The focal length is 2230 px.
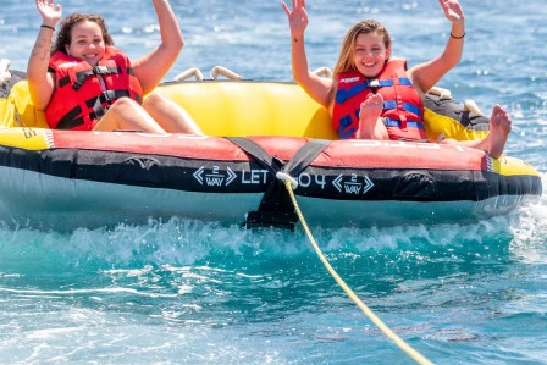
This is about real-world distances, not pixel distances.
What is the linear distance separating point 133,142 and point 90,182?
11.3 inches

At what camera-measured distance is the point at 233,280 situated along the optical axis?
9593 millimetres

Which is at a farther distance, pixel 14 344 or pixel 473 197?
pixel 473 197

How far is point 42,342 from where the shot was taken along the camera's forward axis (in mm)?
8016

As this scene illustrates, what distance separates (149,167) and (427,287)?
1.31 m

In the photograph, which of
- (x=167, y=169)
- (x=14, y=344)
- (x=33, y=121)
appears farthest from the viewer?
(x=33, y=121)

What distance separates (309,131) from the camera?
480 inches

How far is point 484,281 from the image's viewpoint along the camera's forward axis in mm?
9479

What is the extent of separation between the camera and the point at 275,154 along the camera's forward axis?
9.86 meters

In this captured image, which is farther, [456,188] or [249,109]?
[249,109]

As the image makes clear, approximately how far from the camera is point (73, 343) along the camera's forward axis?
26.3 ft

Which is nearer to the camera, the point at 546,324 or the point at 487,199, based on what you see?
the point at 546,324

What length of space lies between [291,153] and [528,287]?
4.25 feet

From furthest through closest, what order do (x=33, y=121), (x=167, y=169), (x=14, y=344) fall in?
(x=33, y=121), (x=167, y=169), (x=14, y=344)

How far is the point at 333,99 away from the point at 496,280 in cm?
250

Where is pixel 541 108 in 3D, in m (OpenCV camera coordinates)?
(2.23, -0.62, 18.59)

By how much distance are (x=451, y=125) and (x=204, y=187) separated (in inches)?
105

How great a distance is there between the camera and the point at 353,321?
846 centimetres

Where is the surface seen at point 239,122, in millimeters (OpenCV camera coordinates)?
(-186, -331, 12327)

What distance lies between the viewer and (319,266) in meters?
9.89

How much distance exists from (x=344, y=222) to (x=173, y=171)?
3.15ft

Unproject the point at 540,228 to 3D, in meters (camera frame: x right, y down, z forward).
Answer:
(1.31, 0.23, 10.94)

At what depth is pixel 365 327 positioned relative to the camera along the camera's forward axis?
27.2 feet
